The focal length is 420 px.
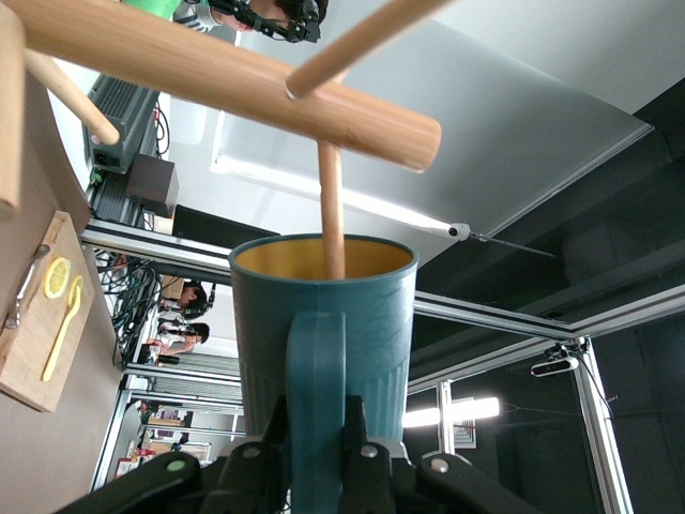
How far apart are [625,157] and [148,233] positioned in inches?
127.87

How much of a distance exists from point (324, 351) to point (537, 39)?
101.67 inches

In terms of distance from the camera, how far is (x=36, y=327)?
0.57 metres

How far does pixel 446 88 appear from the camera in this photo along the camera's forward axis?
2.54 m

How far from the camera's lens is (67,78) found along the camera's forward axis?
0.566ft

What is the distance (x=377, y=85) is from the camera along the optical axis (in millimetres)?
2539

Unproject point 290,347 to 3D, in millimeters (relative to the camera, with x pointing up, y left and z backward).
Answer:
(-26, 17, -126)

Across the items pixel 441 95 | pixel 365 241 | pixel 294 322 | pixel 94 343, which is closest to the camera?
pixel 294 322

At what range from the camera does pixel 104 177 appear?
30.14 inches

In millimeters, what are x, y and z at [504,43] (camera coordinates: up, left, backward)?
(1171, -853, -2209)

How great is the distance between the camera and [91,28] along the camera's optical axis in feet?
0.44

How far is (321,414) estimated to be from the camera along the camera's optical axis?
12.6 centimetres

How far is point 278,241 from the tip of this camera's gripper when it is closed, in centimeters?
8.1

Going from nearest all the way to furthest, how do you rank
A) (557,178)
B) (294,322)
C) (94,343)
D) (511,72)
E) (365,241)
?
(294,322) < (365,241) < (94,343) < (511,72) < (557,178)

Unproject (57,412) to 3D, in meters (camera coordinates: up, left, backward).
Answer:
(-0.309, 0.589, -0.840)

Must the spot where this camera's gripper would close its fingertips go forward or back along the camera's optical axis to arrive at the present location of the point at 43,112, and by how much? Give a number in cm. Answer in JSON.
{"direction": "forward", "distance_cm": 31.4}

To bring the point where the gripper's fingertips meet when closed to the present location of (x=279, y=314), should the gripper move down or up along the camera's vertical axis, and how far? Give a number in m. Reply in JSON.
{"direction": "up", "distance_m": 0.044}

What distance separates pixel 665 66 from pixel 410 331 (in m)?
2.95

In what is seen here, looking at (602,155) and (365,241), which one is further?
(602,155)

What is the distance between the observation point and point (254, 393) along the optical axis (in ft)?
0.52

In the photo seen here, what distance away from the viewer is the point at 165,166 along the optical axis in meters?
0.78

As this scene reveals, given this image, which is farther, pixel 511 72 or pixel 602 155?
pixel 602 155

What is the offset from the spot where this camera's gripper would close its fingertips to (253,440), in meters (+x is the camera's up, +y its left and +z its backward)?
(0.009, 0.017, 0.042)

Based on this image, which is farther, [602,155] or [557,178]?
[557,178]

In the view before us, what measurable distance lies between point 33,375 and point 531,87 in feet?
8.98

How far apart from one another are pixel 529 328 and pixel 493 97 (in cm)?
198.6

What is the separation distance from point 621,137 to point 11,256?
3.37 metres
